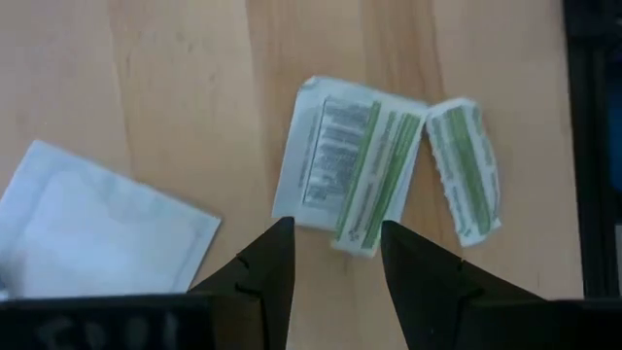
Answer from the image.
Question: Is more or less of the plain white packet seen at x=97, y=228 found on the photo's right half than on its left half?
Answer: Less

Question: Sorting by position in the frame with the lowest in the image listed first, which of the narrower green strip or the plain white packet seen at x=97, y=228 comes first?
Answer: The plain white packet

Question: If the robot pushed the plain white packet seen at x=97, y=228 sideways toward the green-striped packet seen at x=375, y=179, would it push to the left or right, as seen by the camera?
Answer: Right

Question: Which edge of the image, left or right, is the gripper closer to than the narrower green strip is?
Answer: Left

